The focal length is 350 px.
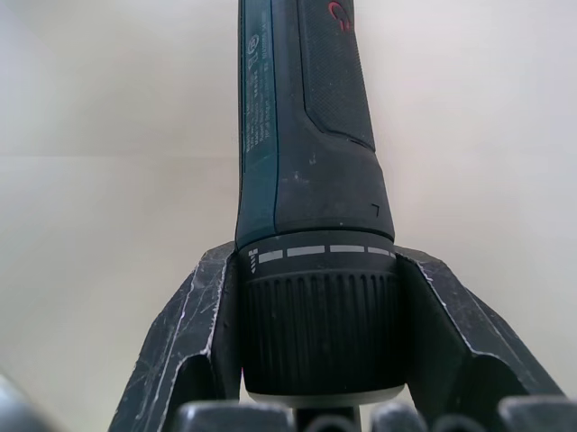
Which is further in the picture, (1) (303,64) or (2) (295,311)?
(1) (303,64)

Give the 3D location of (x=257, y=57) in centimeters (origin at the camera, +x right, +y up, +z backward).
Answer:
(-0.8, 4.1, -9.4)

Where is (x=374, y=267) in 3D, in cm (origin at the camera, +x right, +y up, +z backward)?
(1.8, -1.2, -7.2)

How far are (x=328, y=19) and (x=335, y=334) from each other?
0.083m

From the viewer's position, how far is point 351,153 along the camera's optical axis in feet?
0.268

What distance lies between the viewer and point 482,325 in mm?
61

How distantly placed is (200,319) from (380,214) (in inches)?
1.76

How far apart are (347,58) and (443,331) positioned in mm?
73

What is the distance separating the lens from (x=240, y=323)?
75 millimetres

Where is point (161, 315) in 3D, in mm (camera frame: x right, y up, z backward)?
(-23, -20, -65)

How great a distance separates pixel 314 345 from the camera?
0.220 ft

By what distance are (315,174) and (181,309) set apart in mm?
39

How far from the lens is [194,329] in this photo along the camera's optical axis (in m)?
0.060

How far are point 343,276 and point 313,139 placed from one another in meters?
0.032

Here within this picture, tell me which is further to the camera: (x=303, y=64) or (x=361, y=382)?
(x=303, y=64)

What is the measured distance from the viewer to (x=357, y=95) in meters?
0.093

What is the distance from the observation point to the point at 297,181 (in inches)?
3.00

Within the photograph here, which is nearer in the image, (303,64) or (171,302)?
(171,302)

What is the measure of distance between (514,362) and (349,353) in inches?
1.09

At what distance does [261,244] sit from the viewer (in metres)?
0.075

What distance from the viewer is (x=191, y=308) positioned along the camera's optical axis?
0.212 feet
